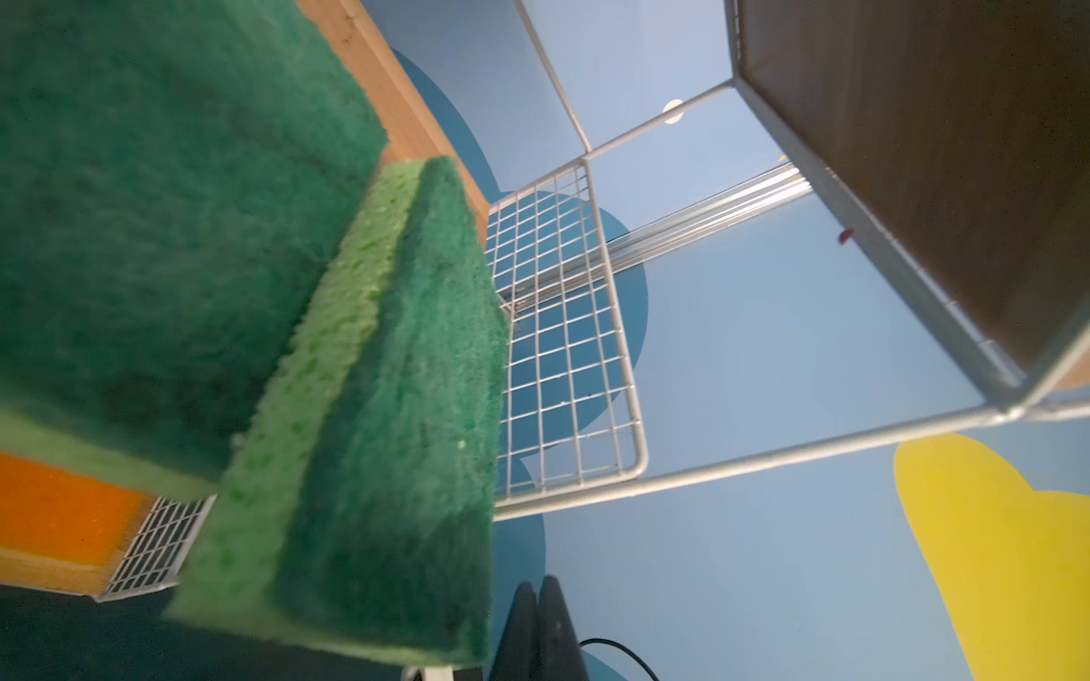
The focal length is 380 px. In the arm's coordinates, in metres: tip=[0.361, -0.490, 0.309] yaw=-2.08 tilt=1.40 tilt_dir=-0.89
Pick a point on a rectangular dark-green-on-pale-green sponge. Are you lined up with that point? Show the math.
Rectangular dark-green-on-pale-green sponge: pixel (195, 135)
Spot straight below the gripper: (489, 579)
Error right in the image: about -0.096 m
Error up in the image: about 0.051 m
Image right, in the arm's axes = (cos(yaw), sin(yaw)) = (cos(-2.08), sin(-2.08)) = (-0.487, -0.873)
Image up, in the arm's axes = (-sin(yaw), cos(yaw)) = (0.873, -0.487)
Move = error right * image right + error up * image up = -0.096 * (-0.487, -0.873) + 0.051 * (0.873, -0.487) = (0.091, 0.059) m
New position = tip + move = (0.361, -0.490) + (0.091, 0.059) = (0.452, -0.431) m
Distance to move = sqrt(0.091^2 + 0.059^2) = 0.108 m
Lined up (within 0.02 m)? 0.108 >= 0.02, so no
